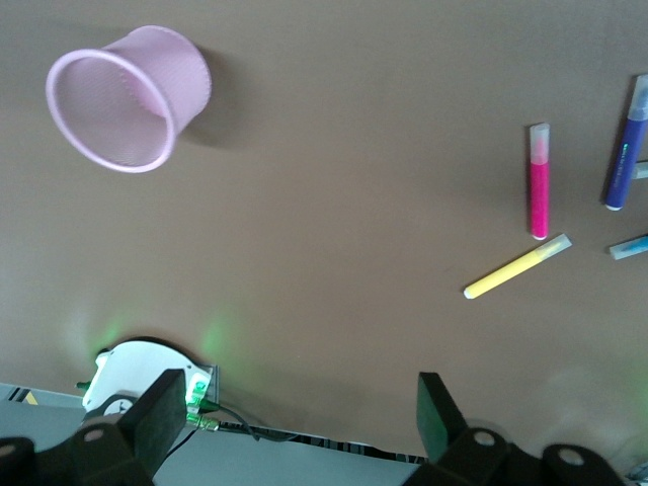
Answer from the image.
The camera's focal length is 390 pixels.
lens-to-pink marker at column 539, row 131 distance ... 35 cm
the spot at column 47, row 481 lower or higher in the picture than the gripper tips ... Lower
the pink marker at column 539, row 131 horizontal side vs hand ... Right
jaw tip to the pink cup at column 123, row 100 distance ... 32 cm
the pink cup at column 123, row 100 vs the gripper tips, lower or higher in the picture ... Higher
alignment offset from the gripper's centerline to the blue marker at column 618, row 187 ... 29 cm right and 10 cm up
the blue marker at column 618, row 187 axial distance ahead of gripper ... 22 cm
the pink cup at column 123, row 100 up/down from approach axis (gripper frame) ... 18 cm up
